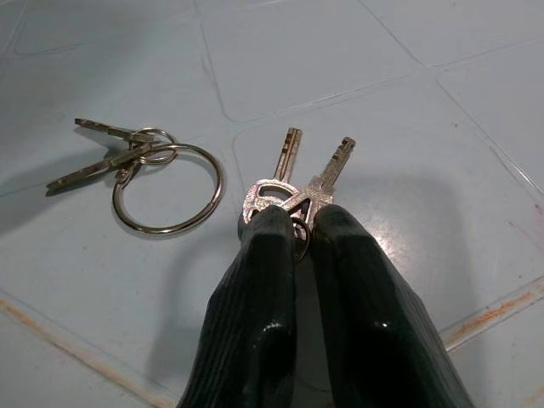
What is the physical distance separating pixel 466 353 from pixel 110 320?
3.93 inches

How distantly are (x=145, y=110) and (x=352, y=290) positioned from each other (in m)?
0.12

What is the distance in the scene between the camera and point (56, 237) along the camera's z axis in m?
0.12

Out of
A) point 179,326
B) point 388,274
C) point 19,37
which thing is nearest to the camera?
point 388,274

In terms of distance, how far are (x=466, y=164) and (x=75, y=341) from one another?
14.5 cm

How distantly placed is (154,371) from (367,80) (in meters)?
0.15

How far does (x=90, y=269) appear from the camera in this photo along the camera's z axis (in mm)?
109

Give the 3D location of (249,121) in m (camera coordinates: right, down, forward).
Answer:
(-0.010, -0.033, 0.148)

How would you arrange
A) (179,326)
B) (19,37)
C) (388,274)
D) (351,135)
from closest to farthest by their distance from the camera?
(388,274)
(179,326)
(351,135)
(19,37)

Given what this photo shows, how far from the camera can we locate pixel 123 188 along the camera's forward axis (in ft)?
0.41

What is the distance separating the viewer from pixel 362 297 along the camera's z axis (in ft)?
0.21

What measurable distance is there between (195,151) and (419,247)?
88 mm

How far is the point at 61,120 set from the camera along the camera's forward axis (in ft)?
0.49

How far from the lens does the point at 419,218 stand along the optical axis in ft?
0.39

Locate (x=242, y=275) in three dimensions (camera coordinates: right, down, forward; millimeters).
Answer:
(-6, 15, 67)

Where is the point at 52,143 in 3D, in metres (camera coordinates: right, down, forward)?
(-0.089, -0.023, 0.140)

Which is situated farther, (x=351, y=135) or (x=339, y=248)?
(x=351, y=135)

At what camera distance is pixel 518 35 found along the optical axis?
0.610 ft

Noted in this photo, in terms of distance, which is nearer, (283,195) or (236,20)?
(283,195)

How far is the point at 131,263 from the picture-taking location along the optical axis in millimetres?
109

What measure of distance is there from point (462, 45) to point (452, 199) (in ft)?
0.35

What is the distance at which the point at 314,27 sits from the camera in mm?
192

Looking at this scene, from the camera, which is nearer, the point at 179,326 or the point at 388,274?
the point at 388,274
